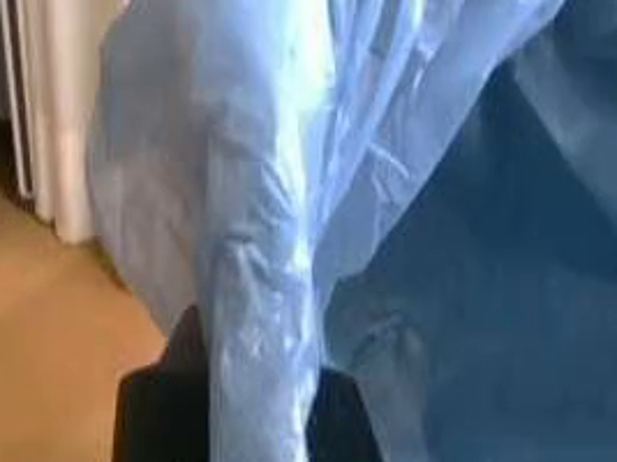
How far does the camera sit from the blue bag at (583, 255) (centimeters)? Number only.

22.4

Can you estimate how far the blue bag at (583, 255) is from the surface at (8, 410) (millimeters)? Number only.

509

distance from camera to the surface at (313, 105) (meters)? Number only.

0.119

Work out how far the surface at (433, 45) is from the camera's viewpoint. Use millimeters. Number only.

159

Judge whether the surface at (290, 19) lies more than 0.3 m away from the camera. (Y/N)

N

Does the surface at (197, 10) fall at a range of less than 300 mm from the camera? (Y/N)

Y

